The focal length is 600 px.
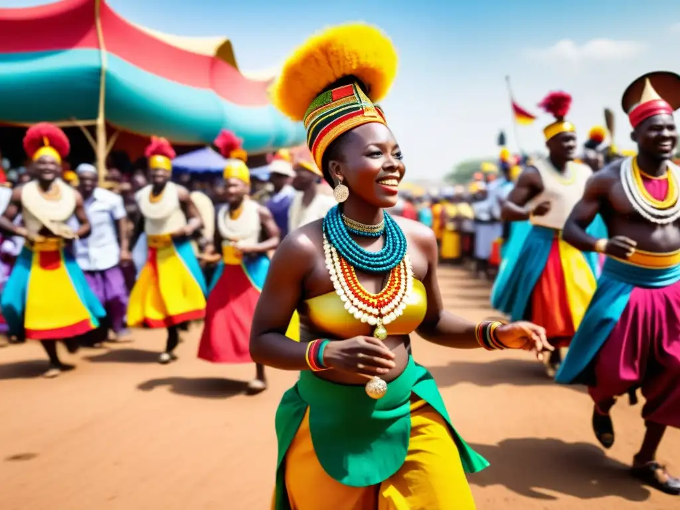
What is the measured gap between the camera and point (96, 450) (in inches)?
164

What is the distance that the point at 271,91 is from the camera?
2.24 metres

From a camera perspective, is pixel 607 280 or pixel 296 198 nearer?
pixel 607 280

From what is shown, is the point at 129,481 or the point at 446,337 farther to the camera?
the point at 129,481

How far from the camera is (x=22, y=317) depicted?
19.5ft

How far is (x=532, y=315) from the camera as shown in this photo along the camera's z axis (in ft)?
18.7

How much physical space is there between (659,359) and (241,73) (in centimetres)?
1722

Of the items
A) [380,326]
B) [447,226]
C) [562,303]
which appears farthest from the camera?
[447,226]

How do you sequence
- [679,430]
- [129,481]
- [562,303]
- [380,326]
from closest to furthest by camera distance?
[380,326] → [129,481] → [679,430] → [562,303]

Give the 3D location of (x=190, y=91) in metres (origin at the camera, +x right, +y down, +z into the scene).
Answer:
(-3.72, -4.08, 14.90)

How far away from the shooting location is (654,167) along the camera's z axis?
3592 mm

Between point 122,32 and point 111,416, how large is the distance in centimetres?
982

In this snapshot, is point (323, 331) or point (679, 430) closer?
point (323, 331)

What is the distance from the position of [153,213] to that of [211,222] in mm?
3216

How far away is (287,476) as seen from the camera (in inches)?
79.4

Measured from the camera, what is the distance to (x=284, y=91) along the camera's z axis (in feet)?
7.02

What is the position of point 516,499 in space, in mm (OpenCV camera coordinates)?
(1018, 1407, 3436)

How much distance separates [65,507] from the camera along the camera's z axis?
3379mm

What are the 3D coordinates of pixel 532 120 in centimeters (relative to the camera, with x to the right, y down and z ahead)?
(298, -207, 922)

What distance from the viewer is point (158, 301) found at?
654 centimetres

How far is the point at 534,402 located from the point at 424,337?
132 inches

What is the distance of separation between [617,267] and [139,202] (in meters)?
4.93

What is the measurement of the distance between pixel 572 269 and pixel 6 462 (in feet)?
15.9
